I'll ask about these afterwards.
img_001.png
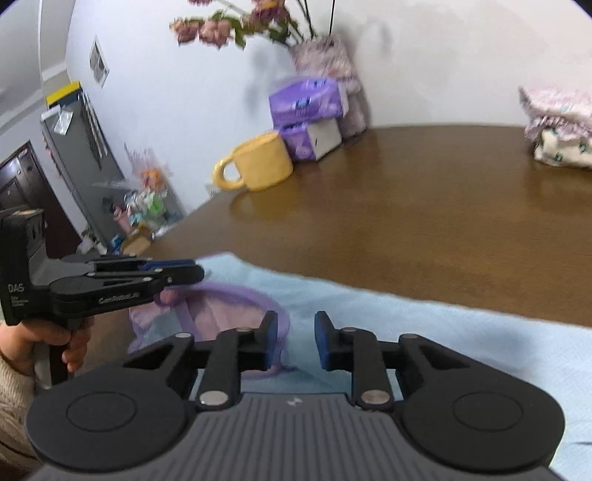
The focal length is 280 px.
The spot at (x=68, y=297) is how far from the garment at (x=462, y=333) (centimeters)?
26.8 cm
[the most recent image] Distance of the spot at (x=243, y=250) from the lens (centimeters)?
32.4 cm
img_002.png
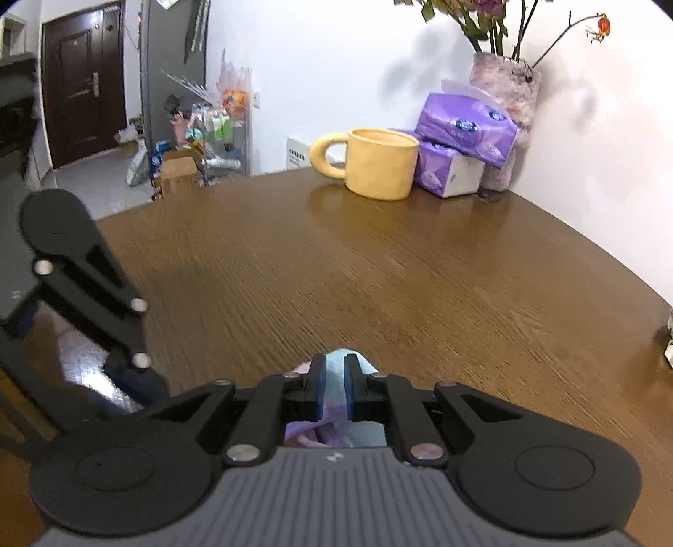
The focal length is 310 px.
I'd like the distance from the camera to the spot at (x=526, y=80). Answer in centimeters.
35.6 cm
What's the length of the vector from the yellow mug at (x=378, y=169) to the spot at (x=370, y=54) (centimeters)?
61.5 cm
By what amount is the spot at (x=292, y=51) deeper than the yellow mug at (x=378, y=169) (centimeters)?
63.7 cm
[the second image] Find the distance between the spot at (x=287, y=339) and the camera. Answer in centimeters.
20.8 cm
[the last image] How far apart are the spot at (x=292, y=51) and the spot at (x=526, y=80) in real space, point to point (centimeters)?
102.3 cm
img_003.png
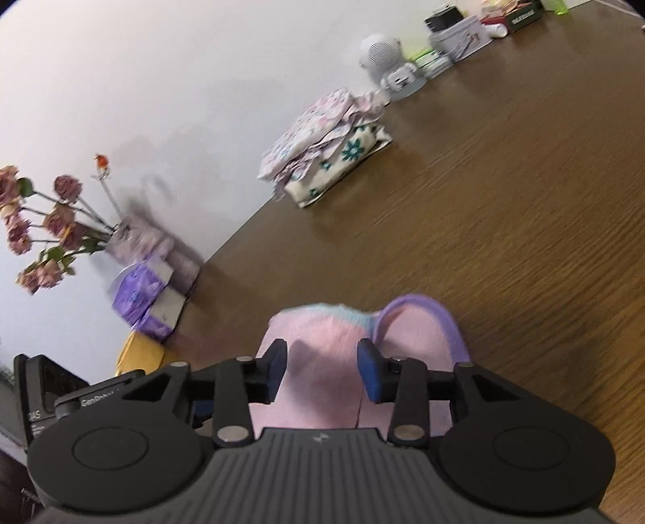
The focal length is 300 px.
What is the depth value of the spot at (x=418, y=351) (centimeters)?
16.4 cm
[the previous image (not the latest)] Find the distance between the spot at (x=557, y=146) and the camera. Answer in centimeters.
43.2 cm
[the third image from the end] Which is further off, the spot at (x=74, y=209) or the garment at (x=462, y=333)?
The spot at (x=74, y=209)
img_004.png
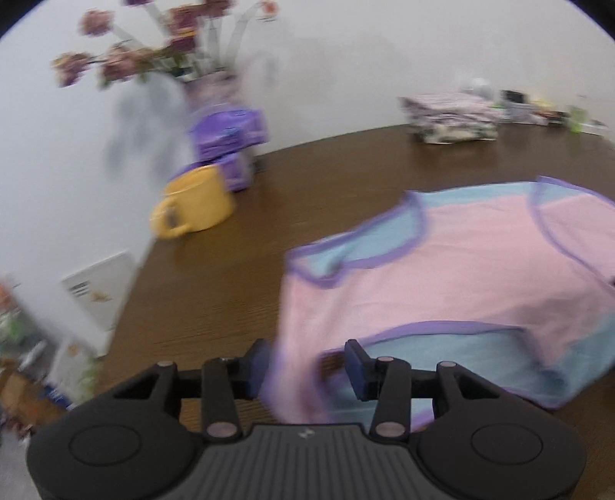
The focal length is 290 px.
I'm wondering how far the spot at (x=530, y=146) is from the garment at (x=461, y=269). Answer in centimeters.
51.3 cm
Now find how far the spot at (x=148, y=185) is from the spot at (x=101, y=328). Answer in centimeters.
77.8 cm
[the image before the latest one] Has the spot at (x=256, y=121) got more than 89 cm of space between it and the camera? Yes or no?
No
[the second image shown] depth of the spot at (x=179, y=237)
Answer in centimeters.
29.7 cm
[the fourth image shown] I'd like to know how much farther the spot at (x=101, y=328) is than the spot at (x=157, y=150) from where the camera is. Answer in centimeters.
40.2 cm
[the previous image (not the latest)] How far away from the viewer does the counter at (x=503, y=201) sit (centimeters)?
18.3 cm
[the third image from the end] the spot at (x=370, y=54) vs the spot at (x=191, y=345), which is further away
The spot at (x=370, y=54)
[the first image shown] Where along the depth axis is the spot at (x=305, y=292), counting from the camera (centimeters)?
21.8 cm
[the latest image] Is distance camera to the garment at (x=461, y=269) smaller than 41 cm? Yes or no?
Yes
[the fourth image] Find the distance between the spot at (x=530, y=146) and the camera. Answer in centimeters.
45.7 cm
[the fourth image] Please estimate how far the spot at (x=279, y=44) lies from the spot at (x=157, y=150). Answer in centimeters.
42.6 cm
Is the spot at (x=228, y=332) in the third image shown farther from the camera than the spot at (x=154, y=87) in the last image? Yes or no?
No
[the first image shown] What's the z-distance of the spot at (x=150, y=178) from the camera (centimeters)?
161.3 cm
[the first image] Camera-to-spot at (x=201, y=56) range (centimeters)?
80.5 cm
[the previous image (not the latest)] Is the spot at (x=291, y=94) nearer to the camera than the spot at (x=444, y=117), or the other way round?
The spot at (x=444, y=117)
